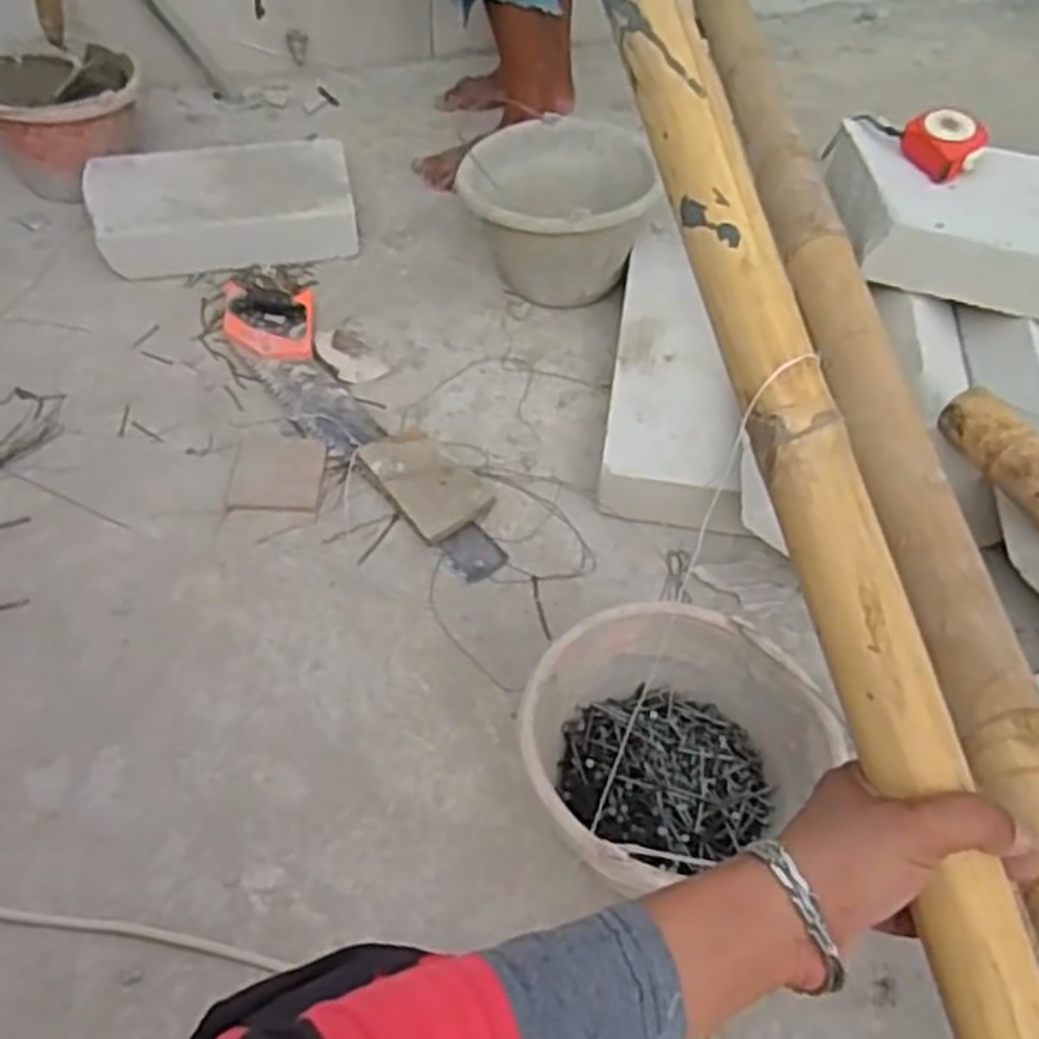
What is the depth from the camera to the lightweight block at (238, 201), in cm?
130.6
